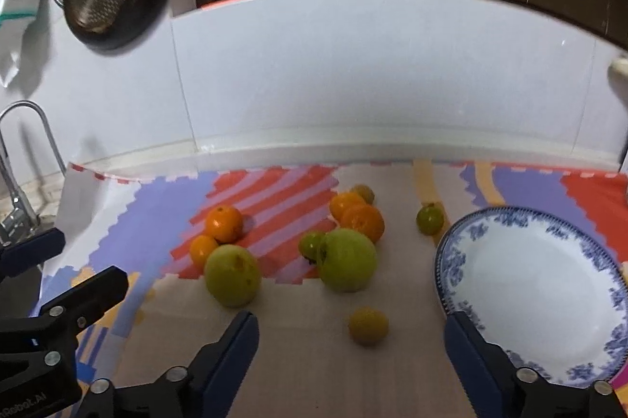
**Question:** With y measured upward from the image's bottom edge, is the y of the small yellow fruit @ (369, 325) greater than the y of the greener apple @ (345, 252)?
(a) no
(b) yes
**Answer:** a

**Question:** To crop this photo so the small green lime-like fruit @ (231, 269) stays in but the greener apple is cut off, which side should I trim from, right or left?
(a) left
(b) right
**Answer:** b

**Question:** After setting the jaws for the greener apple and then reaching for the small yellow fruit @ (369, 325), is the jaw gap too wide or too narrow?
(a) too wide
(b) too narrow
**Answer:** a

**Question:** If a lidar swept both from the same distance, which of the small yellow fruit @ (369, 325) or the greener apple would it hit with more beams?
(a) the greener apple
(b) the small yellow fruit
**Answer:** a

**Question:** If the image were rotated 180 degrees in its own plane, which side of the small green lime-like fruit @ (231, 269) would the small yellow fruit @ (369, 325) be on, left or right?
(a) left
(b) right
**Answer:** a

